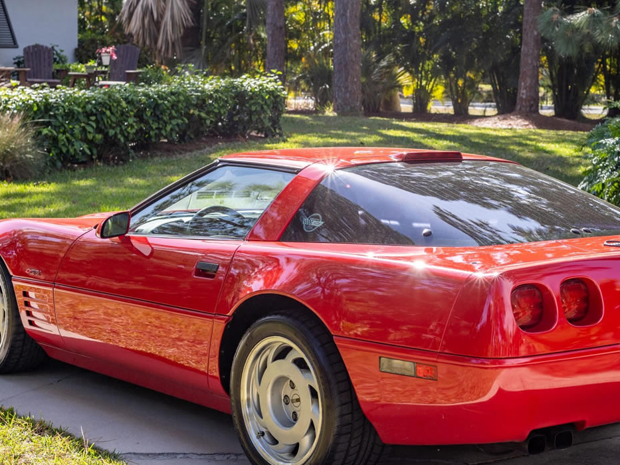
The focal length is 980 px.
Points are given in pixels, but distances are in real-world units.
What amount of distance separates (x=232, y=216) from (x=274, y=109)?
12.2m

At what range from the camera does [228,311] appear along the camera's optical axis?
3.92 metres

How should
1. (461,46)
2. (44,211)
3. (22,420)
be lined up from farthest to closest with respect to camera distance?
1. (461,46)
2. (44,211)
3. (22,420)

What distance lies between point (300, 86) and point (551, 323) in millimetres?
23944

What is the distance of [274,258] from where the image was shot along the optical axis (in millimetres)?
3814

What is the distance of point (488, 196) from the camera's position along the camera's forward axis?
3996 mm

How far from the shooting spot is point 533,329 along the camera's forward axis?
3.17 meters

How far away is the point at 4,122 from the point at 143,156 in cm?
239

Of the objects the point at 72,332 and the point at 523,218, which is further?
the point at 72,332

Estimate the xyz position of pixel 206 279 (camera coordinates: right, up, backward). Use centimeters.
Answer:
(-42, -19, -406)

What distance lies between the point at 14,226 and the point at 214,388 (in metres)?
1.77

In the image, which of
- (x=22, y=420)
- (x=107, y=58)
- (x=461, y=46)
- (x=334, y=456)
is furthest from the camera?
(x=461, y=46)

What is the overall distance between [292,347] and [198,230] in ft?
2.93

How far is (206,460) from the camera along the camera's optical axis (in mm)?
4089

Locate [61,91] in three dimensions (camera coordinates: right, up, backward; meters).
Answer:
(-3.32, 1.89, -13.35)

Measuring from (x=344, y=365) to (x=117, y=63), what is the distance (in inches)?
623

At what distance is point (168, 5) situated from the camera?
2422 centimetres

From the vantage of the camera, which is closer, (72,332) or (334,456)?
(334,456)

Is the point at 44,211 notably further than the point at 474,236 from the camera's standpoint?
Yes

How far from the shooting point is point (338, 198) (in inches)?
155

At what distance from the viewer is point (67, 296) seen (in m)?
4.81

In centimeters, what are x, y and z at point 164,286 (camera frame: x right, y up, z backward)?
(-62, -23, -425)

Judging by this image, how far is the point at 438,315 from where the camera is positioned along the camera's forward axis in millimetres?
3206
